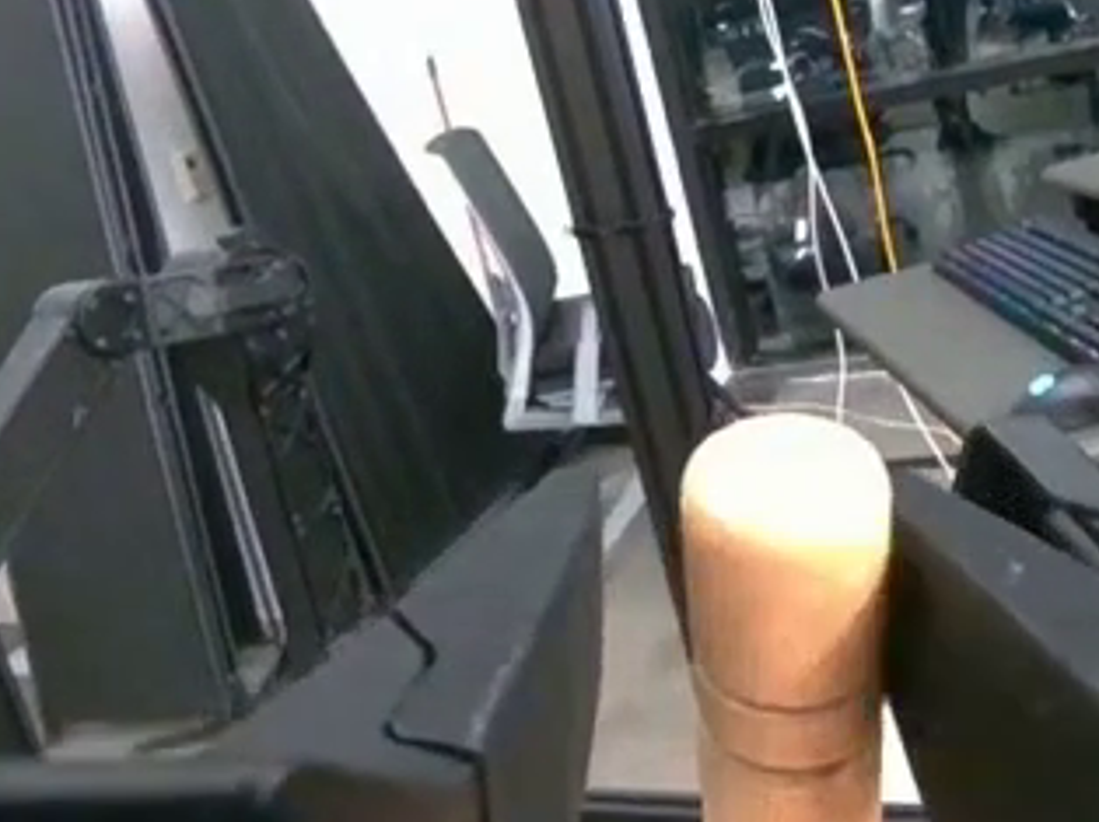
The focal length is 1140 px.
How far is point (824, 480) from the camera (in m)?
0.09
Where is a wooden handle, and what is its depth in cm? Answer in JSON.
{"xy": [782, 526], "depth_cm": 9.1}
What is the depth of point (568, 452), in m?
3.50
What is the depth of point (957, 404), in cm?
104.5
